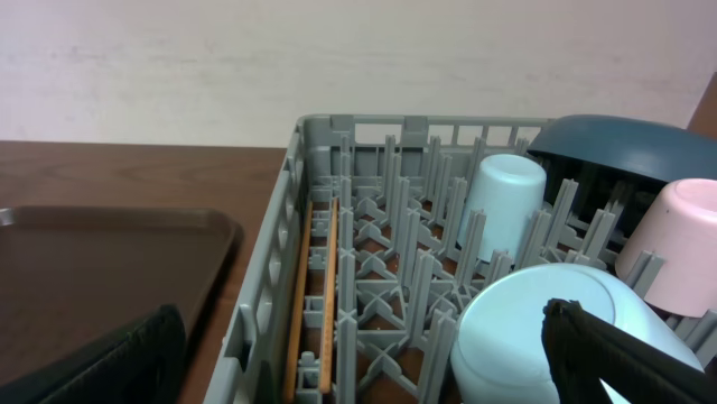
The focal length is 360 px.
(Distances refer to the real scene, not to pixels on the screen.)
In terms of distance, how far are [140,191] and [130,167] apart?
0.087 metres

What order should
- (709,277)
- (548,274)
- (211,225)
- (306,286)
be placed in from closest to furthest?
(548,274) → (709,277) → (306,286) → (211,225)

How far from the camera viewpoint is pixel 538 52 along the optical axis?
1.758ft

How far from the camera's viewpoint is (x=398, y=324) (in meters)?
0.290

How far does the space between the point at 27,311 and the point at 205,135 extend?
1.226 feet

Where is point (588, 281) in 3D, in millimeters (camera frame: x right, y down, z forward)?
(118, 41, 183)

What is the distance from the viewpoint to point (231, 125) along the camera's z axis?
0.607 m

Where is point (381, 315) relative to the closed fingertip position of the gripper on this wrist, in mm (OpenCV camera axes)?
(22, 60, 205)

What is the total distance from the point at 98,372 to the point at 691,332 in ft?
1.158

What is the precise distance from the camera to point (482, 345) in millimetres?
186

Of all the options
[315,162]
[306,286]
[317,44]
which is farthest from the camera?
[317,44]

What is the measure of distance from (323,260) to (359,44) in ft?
1.129

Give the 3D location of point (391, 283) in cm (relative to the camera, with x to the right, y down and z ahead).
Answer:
(3.2, 7.3, 32.2)

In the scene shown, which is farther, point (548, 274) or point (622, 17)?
point (622, 17)

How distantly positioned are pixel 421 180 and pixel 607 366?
43.0 cm

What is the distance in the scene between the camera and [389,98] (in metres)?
0.577

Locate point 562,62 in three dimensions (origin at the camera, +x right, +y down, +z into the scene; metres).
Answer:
(0.312, -0.207, 0.542)

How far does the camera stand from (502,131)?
50.0 cm

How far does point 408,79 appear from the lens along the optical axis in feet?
1.840

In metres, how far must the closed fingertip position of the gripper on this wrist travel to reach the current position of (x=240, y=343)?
0.110

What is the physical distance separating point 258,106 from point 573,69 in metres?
0.492

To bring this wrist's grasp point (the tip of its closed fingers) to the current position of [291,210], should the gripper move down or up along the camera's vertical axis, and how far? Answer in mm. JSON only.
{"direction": "up", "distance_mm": 26}

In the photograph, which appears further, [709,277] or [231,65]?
[231,65]

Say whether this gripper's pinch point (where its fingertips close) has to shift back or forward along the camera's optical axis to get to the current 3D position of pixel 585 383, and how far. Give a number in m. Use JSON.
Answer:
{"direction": "back", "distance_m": 0.027}

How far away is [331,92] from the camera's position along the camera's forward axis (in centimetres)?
57.5

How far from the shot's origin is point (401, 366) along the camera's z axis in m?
0.264

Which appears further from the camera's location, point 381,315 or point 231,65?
point 231,65
